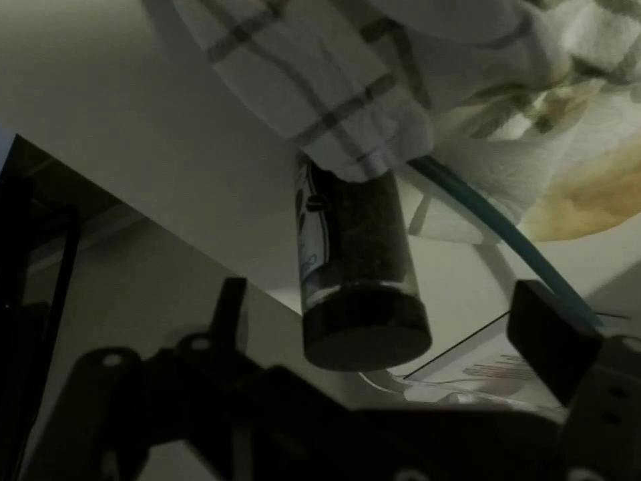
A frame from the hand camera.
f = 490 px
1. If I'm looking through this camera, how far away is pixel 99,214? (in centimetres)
133.3 cm.
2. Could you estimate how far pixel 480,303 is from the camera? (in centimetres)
35.1 cm.
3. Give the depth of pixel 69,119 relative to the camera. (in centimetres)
18.9 cm.
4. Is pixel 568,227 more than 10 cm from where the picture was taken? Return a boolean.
True
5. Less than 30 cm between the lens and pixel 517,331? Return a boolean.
True
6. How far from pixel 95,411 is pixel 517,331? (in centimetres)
12.6 cm.
